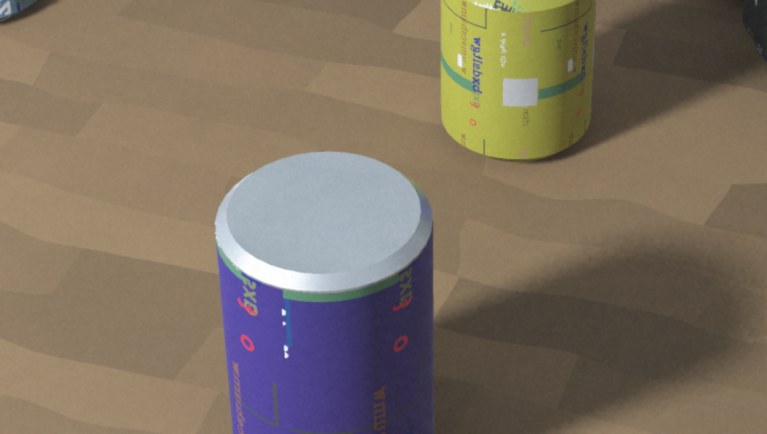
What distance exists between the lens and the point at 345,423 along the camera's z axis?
2.446 feet

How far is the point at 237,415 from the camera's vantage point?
0.77 meters

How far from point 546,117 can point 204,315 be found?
0.17 m

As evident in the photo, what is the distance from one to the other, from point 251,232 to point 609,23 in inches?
13.33

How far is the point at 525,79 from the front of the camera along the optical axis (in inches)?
35.29

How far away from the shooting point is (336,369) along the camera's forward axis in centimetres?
72.9

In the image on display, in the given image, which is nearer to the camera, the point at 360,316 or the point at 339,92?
the point at 360,316

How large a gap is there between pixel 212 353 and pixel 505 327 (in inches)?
4.53

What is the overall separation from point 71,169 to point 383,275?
262mm

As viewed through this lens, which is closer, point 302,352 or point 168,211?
point 302,352

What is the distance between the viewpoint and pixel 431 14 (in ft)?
3.35

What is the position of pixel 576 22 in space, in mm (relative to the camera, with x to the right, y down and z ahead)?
(79, -80, 889)

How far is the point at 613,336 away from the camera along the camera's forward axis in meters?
0.84

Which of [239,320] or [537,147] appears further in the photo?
[537,147]

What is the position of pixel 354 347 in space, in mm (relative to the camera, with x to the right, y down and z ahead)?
(-10, 44, 724)

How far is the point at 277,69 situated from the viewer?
3.243ft

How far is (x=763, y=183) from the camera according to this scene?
3.009ft
